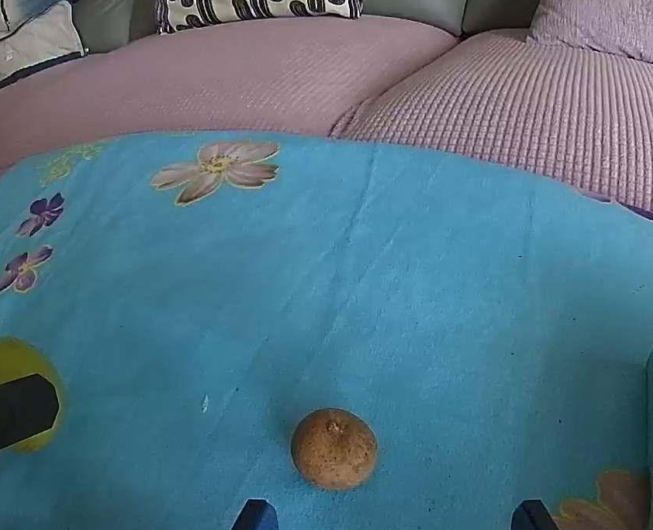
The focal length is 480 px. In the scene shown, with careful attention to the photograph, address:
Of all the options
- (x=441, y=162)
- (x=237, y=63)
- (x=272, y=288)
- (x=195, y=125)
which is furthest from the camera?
(x=237, y=63)

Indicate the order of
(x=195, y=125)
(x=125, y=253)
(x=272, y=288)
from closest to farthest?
(x=272, y=288) < (x=125, y=253) < (x=195, y=125)

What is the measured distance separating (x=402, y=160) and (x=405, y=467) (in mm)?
193

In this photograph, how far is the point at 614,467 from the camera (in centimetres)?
12.8

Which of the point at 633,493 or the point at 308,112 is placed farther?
the point at 308,112

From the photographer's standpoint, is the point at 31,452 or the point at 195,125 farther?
the point at 195,125

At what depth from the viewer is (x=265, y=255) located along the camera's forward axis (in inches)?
9.03

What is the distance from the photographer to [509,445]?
0.141m

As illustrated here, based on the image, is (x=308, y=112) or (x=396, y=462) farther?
(x=308, y=112)

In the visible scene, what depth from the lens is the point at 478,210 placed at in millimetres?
238

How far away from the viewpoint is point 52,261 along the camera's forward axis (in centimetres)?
25.9

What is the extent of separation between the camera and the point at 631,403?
0.145 m

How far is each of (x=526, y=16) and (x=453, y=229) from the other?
664 millimetres

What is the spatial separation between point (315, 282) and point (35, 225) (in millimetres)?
228

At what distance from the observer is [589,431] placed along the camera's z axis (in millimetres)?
140

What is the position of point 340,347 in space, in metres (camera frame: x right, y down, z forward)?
(0.005, 0.032, 0.181)

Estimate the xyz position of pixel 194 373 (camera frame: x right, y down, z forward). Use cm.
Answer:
(-5.3, 4.1, 18.1)

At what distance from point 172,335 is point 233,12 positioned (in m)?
0.702

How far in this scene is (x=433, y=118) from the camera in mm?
362

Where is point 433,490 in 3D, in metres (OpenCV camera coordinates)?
(0.033, 0.069, 0.133)

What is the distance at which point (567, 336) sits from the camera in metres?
0.172

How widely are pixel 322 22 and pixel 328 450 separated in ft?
2.258

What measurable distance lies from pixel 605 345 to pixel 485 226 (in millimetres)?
86
